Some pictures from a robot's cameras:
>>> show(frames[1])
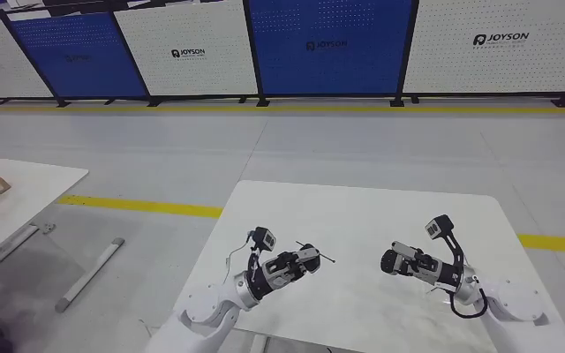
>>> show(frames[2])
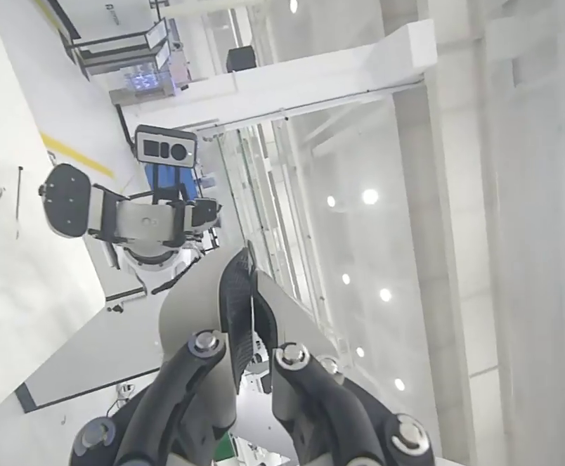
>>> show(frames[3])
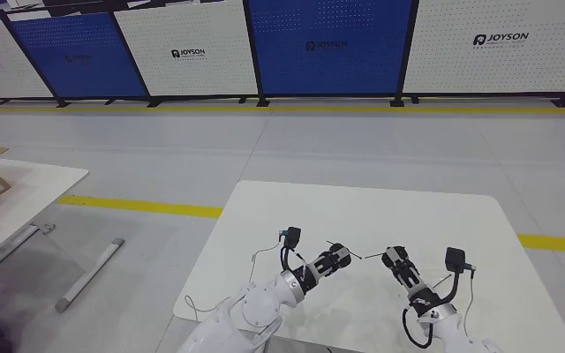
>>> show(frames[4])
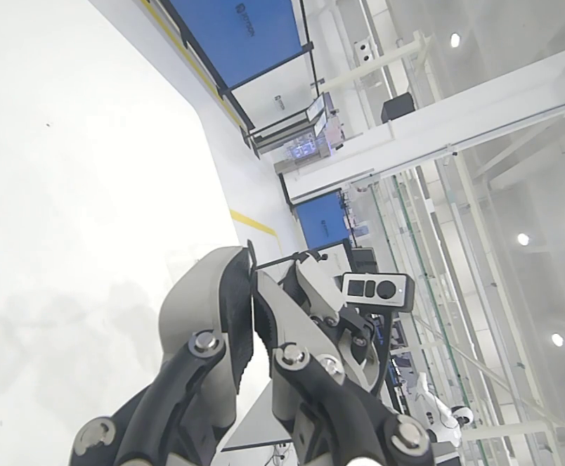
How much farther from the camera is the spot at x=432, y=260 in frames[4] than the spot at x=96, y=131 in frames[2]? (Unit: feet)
8
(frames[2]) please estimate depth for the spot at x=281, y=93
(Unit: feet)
12
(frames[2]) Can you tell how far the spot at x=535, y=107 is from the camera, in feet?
9
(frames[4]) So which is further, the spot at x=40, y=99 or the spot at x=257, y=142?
spot at x=257, y=142
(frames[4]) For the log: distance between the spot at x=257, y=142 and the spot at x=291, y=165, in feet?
3
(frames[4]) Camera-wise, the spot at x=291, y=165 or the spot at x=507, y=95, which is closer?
spot at x=507, y=95
